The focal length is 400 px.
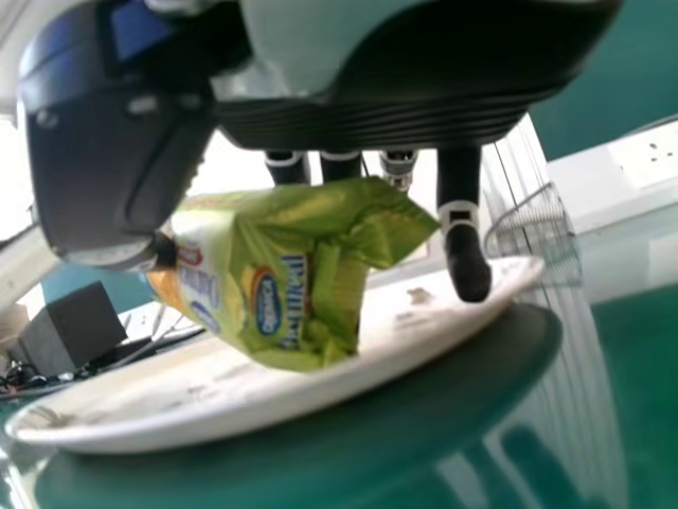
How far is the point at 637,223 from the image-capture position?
1.123 ft

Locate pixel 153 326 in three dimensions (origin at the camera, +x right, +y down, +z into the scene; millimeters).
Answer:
(-421, 144, 737)

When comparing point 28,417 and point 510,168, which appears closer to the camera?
point 28,417

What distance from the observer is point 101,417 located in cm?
16.8

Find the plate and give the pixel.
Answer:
(160, 407)

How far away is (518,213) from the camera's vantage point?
1.624 feet

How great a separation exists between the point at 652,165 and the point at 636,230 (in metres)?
0.155

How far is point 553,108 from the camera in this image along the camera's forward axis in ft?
1.655

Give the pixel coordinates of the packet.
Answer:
(278, 278)

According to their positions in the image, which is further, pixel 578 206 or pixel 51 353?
pixel 51 353

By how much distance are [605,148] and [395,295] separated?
14.10 inches

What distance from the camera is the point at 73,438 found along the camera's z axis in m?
0.084

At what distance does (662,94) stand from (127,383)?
0.685 metres

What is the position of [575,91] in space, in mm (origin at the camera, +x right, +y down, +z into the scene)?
(301, -229, 488)

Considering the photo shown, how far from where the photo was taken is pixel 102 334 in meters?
0.539

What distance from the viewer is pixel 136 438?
0.086 meters

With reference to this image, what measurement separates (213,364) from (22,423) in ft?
0.510

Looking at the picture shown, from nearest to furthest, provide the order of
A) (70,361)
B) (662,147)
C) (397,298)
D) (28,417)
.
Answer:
(28,417)
(397,298)
(662,147)
(70,361)

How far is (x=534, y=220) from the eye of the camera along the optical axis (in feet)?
1.589
